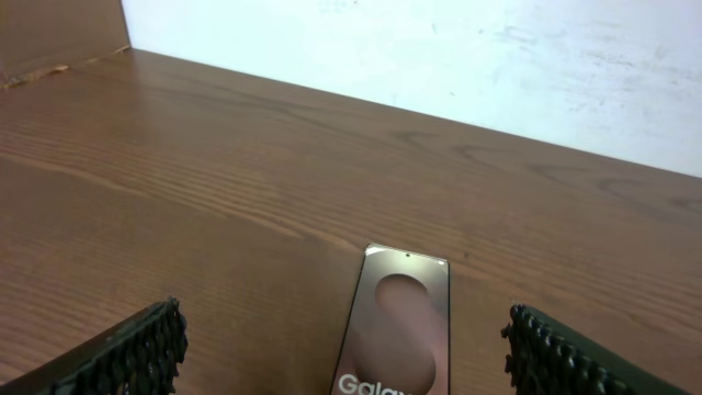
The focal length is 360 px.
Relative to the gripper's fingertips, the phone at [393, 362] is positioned 3 centimetres right, 14 centimetres down and 10 centimetres forward.
